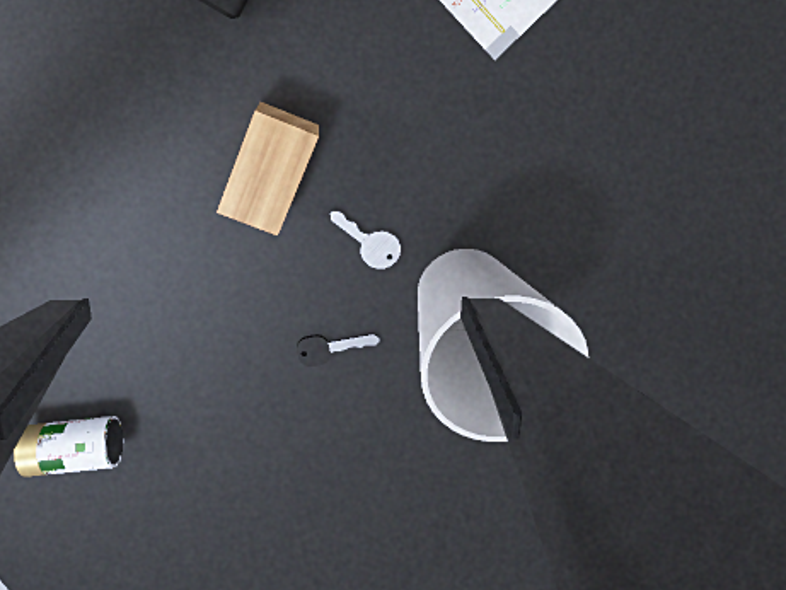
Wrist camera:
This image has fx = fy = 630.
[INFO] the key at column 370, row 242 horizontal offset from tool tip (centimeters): right by 4.0
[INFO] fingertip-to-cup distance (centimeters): 28.6
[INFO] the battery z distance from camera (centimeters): 40.9
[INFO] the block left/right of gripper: left
